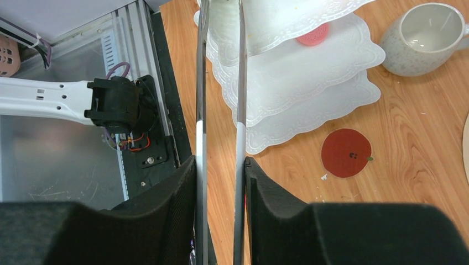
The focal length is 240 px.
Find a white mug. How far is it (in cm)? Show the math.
Pixel: (422, 38)
Opposite edges: (404, 13), (440, 65)
Span in the image = sqrt((440 - 404)^2 + (65 - 13)^2) = 63 px
Physical span: about 9.1 cm
Depth = focal length * physical span / span in the image = 240 * 9.1 / 63 = 34.7 cm
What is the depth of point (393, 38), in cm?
34.9
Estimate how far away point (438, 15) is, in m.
0.338
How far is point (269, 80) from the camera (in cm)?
32.9
